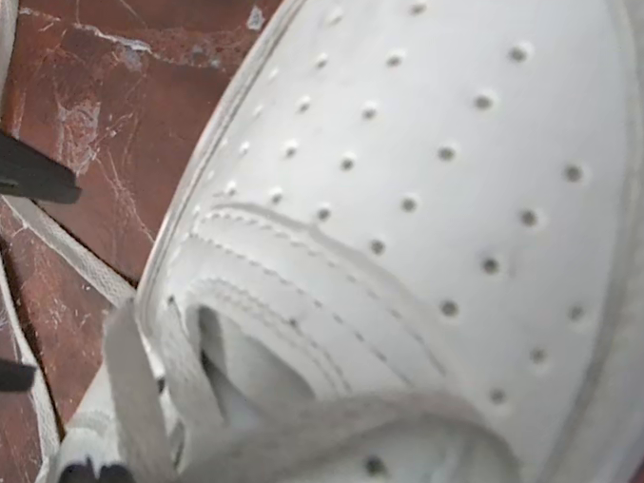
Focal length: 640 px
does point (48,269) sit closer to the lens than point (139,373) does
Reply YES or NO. NO
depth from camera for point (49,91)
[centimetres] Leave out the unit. 22.8
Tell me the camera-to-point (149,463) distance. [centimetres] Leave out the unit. 10.0
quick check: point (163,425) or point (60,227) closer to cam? point (163,425)
